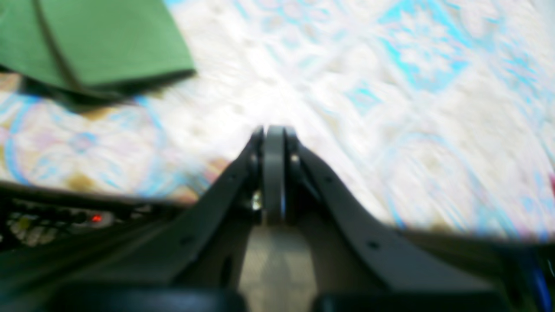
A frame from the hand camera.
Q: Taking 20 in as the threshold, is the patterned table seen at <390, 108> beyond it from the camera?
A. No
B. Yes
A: A. No
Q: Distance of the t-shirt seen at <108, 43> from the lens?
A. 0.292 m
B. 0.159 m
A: B. 0.159 m
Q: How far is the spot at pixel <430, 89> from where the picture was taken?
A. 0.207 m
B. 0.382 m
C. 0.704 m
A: A. 0.207 m
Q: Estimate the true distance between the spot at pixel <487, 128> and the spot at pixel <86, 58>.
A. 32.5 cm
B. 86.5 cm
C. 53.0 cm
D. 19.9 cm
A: A. 32.5 cm
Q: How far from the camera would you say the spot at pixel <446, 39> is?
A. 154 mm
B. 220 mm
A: B. 220 mm
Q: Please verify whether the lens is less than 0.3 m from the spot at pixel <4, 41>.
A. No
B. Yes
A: B. Yes
